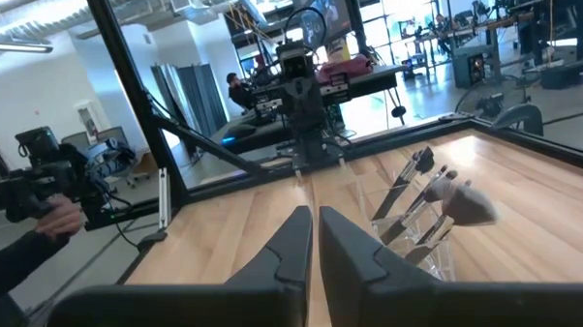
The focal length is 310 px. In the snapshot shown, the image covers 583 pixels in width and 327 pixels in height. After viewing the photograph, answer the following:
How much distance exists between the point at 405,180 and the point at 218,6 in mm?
4917

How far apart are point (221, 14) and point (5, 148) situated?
351.3 centimetres

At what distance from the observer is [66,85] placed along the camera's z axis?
4.379 metres

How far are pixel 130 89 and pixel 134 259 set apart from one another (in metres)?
0.374

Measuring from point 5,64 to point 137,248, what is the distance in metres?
5.105

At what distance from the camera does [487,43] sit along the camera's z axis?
3.886 m

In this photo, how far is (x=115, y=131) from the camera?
181.30 inches

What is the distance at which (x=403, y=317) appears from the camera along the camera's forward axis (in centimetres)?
4.7

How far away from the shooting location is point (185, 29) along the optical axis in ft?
15.003

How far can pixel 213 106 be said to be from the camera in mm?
4894

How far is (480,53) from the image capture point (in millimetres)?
3864

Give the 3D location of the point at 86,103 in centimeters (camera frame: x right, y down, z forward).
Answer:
(-296.6, -87.6, 449.5)

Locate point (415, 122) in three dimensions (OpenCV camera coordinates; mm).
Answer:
(330, -109, 842)

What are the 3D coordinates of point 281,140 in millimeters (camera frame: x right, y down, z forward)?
(-36, -78, 1094)

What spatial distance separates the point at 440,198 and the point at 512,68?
170.48 inches

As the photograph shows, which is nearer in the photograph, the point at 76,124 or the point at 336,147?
the point at 336,147

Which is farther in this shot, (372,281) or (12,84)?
(12,84)

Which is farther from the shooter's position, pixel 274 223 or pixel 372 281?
pixel 274 223

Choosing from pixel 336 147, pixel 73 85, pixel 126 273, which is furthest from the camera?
pixel 73 85

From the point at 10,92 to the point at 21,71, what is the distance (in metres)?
0.323

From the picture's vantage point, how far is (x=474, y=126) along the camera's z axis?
71.5 cm

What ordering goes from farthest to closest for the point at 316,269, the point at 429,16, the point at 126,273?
the point at 429,16
the point at 126,273
the point at 316,269

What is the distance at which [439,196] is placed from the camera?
0.975ft
